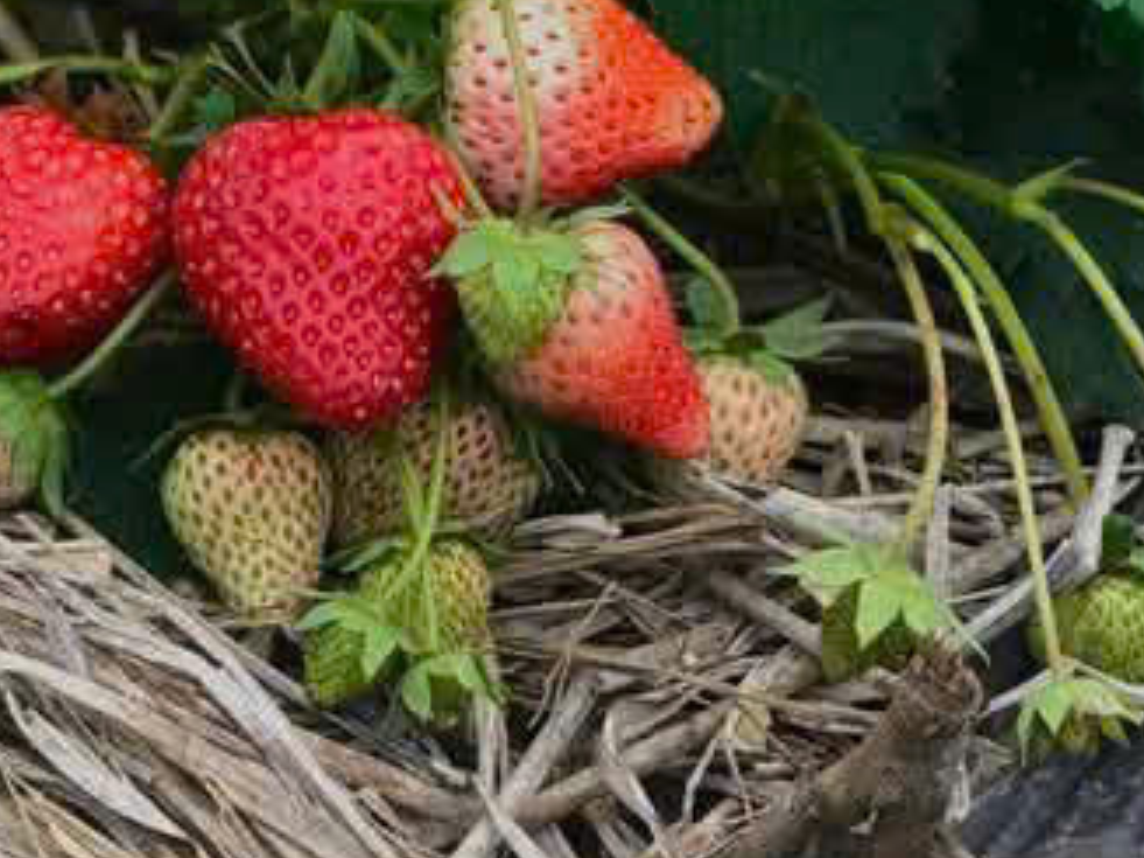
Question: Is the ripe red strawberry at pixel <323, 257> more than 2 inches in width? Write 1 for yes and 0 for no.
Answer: 0

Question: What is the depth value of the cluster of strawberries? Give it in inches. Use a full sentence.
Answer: The range from the camera to the cluster of strawberries is 23.5 inches.

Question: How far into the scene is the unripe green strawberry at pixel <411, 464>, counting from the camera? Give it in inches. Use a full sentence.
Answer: The unripe green strawberry at pixel <411, 464> sits 24.0 inches from the camera.

